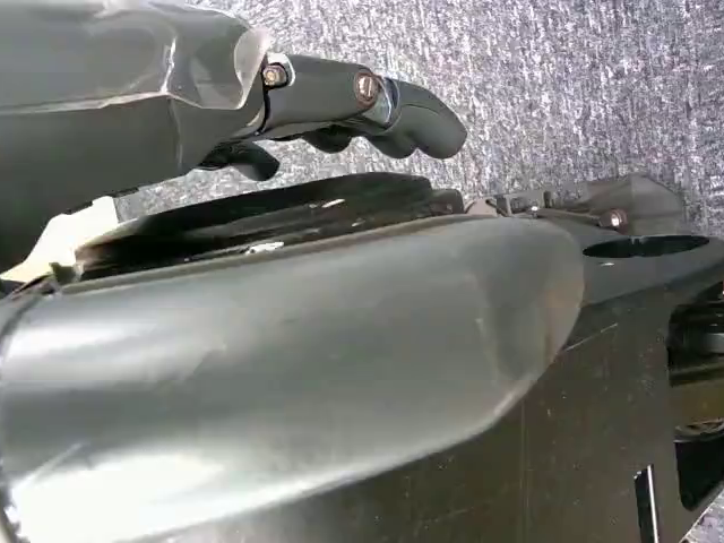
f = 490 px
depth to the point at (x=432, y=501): 10 centimetres
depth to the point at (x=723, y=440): 19 centimetres
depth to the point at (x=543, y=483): 12 centimetres
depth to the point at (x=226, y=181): 87 centimetres
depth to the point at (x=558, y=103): 57 centimetres
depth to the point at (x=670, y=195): 52 centimetres
